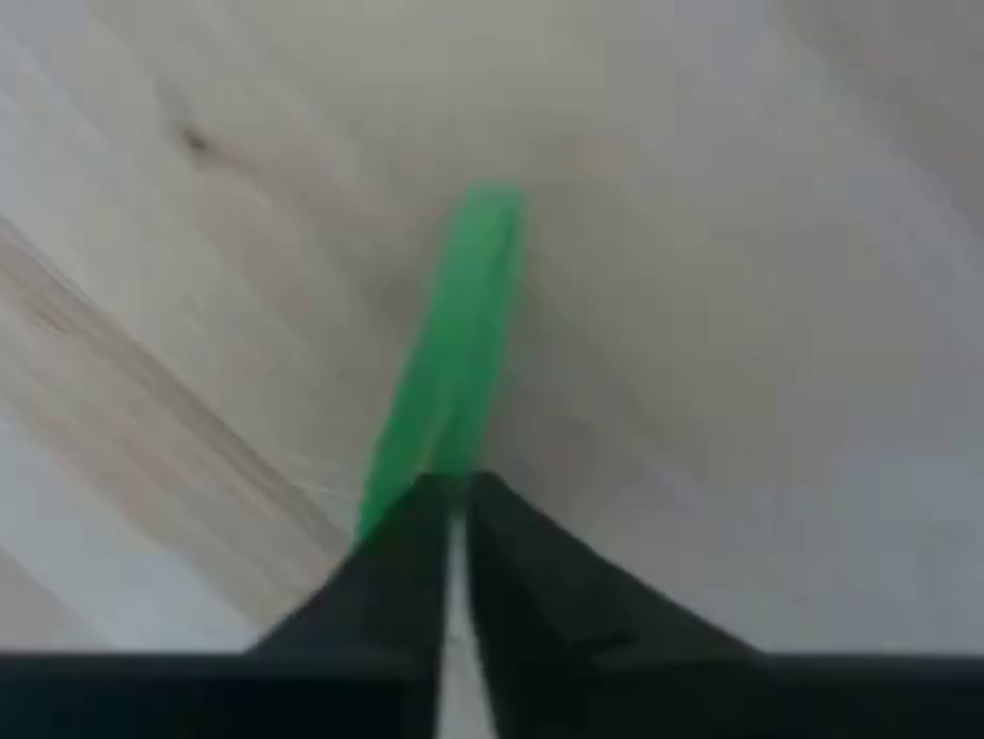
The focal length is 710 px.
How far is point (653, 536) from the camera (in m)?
0.101
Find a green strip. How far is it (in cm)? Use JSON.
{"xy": [432, 434], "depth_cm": 9.9}
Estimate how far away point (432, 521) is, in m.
0.084
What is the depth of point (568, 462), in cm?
9.9
